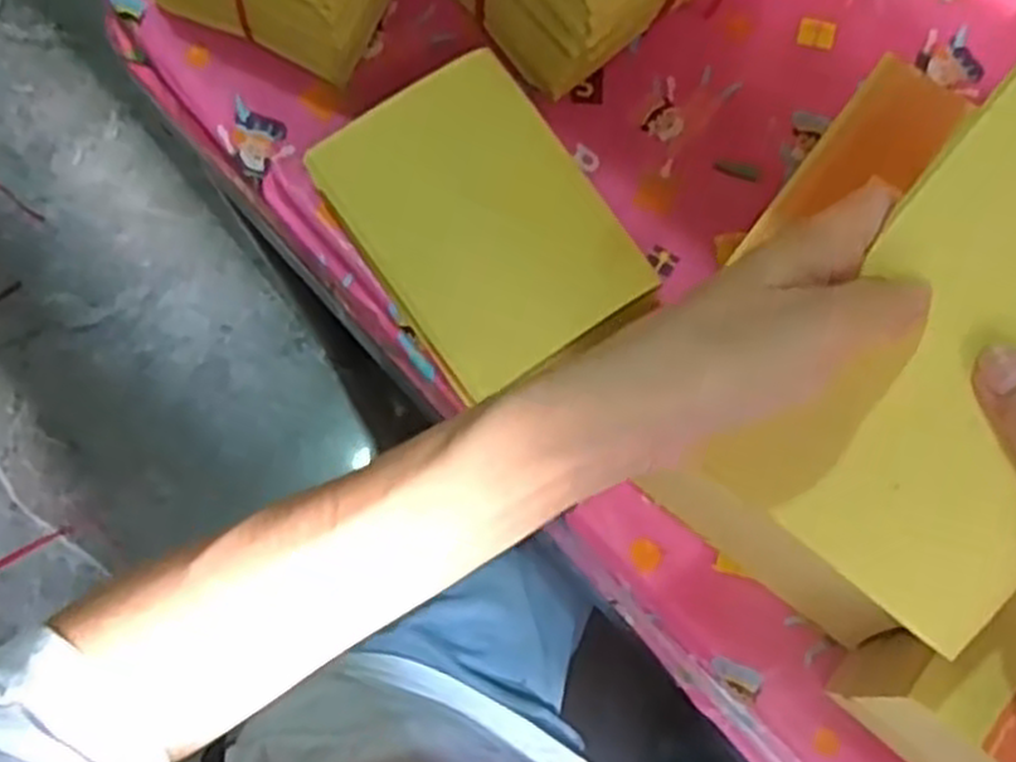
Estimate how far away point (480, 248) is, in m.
0.48
